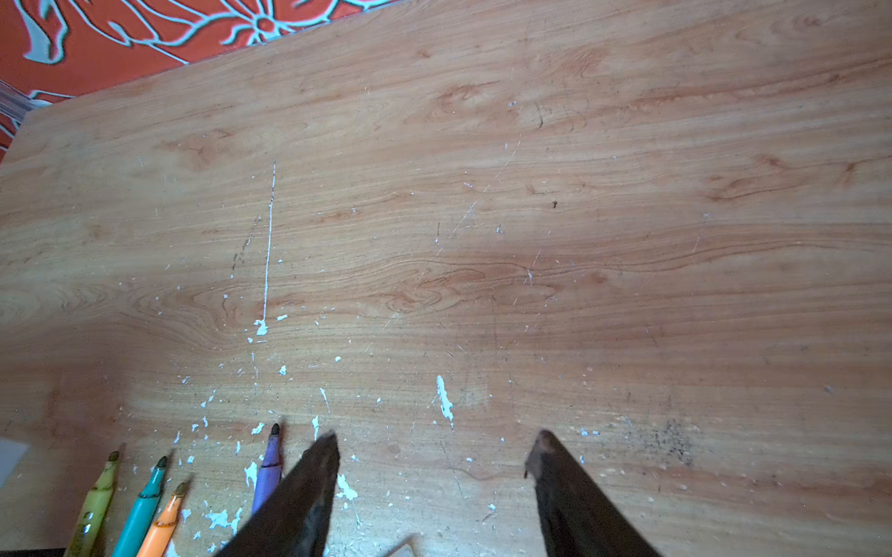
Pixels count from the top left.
For the tool tip to get to the yellow pen @ (94,507), move it twenty-eight centimetres to the left, nineteen centimetres down and nine centimetres forward.
Along where the gripper points, the separation between its tips and the orange pen @ (159,534) is six centimetres.
From the hand camera's perspective, the orange pen @ (159,534) is offset from the gripper centerline by eighteen centimetres down.
To bring the tool in line with the orange pen @ (159,534), nudge it left.
From the lens, the purple pen @ (271,470) is about twenty-three centimetres away.
The purple pen @ (271,470) lies to the gripper's left.
